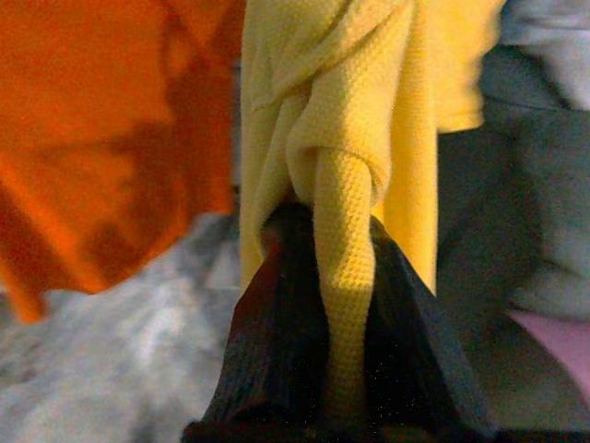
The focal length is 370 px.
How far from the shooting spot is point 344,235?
0.201 ft

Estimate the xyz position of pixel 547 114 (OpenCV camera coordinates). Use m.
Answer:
(0.268, -0.106, 0.390)

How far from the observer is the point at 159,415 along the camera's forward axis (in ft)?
2.157

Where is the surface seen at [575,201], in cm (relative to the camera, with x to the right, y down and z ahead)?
(25.7, -1.2, 33.5)

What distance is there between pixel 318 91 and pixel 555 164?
38.9 centimetres

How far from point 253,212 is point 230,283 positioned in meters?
0.760

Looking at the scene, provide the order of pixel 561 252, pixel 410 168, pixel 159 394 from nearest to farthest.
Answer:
1. pixel 410 168
2. pixel 561 252
3. pixel 159 394

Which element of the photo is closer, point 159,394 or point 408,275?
point 408,275

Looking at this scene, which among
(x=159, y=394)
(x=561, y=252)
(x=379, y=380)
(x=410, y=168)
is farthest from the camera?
(x=159, y=394)

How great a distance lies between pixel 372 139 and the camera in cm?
6.4

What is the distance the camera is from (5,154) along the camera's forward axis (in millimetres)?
354

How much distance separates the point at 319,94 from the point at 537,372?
40.3cm

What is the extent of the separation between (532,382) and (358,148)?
16.06 inches

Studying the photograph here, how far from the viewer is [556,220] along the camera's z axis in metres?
0.351

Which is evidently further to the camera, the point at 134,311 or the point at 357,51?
the point at 134,311

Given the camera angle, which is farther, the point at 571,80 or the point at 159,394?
the point at 159,394

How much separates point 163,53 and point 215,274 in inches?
20.91

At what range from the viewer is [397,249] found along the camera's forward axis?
0.067m

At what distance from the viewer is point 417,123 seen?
101mm

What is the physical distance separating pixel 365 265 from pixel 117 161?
0.451 meters

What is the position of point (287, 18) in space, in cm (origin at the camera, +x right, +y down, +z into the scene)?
(-0.1, -3.9, 7.4)

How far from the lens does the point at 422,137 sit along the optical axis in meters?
0.103

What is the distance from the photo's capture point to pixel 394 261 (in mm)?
64
